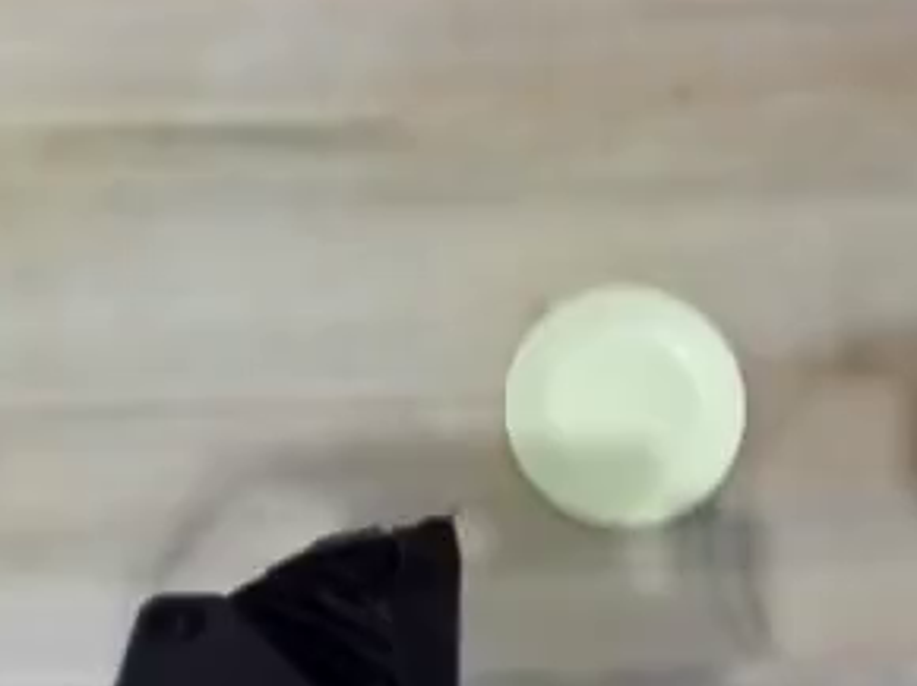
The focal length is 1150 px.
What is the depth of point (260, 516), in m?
0.552
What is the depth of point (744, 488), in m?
0.558
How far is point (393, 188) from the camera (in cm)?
56.4
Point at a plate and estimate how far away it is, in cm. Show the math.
Position in the image: (624, 403)
Edges: (624, 282), (624, 526)
Apparent span = 526 − 282 = 244 px
Real span ≈ 11.8 cm
Depth = focal length × real span / apparent span = 1150 × 11.8 / 244 = 55.6 cm
